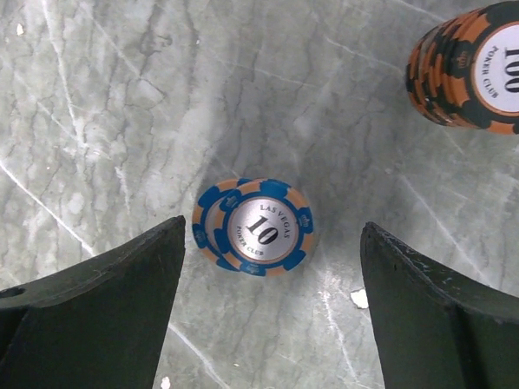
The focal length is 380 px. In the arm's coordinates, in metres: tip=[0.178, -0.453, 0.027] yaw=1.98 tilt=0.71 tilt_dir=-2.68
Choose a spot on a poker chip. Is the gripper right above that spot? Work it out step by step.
Poker chip: pixel (496, 68)
Going straight down, the gripper lands at: (271, 226)
Offset right in the picture: about 0.071 m
Offset up in the picture: about 0.059 m
Picture right, in the arm's axes = (cos(yaw), sin(yaw)) = (cos(1.98), sin(1.98)) = (-0.398, 0.917)
Picture up, in the arm's axes = (-sin(yaw), cos(yaw)) = (-0.917, -0.398)
Move = offset right * picture right + offset up * picture up = 0.071 * (-0.398, 0.917) + 0.059 * (-0.917, -0.398) = (-0.082, 0.042) m
New position = tip + move = (0.178, -0.453) + (-0.082, 0.042) = (0.096, -0.411) m
Distance to move = sqrt((-0.082)^2 + 0.042^2) = 0.092 m
Lined up (within 0.02 m)? 0.092 >= 0.02, so no
